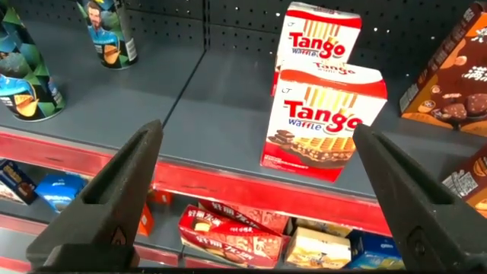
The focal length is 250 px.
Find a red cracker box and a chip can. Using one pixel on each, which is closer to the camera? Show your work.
Red cracker box: at (230, 240), depth: about 58.6 cm
Chip can: at (103, 12), depth: about 37.9 cm
Comparison: 37.9 < 58.6
Closer: chip can
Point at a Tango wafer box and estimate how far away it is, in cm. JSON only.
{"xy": [330, 98], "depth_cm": 23.4}
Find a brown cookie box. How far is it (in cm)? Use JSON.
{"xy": [444, 102], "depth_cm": 38.7}
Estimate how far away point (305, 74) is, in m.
0.24
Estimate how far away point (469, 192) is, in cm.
28.1
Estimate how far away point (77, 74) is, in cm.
43.8
